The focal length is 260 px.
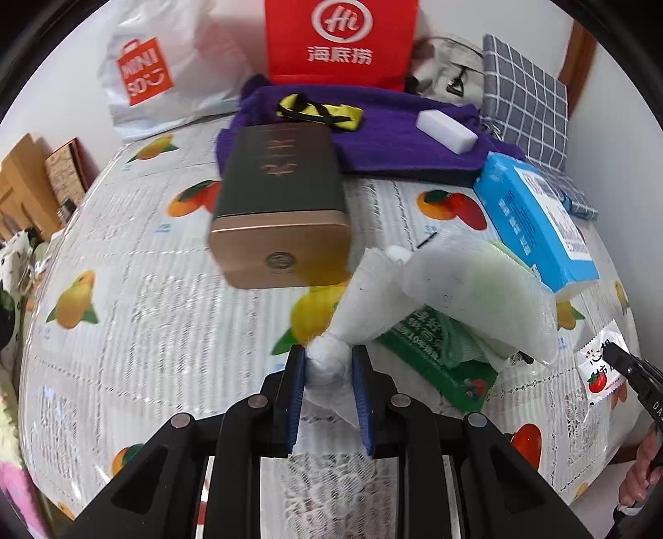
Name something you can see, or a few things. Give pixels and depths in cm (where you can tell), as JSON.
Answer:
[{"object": "counter", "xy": [145, 290], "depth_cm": 16.6}, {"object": "green packet", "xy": [439, 360], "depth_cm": 14.7}, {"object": "gold-capped tin", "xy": [281, 224], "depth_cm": 12.4}, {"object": "purple towel", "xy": [393, 132], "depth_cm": 29.2}, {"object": "white foam net sleeve", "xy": [456, 290]}]

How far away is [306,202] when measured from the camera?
13.1 centimetres

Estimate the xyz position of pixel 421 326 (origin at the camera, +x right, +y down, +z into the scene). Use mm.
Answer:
(62, 26, 161)

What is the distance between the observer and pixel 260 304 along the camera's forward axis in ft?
0.554

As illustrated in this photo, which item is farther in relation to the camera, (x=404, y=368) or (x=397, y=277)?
(x=404, y=368)

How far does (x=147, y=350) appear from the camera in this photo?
0.472 ft

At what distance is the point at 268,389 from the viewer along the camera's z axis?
0.085 metres

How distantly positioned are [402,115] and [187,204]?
1.112 feet

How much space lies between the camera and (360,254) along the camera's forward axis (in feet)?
0.637

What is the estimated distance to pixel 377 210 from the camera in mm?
218

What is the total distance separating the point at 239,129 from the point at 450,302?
0.202 metres

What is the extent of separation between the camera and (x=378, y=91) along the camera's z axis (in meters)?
0.311

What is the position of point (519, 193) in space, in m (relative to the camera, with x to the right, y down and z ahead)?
(0.179, -0.088, 0.176)

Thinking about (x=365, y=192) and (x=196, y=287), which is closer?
(x=196, y=287)

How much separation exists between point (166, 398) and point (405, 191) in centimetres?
27.0

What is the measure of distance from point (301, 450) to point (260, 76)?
1.552 ft

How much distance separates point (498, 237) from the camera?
8.66 inches

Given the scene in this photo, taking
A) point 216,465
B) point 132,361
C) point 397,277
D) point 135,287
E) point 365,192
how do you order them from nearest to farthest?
point 216,465 < point 397,277 < point 132,361 < point 135,287 < point 365,192
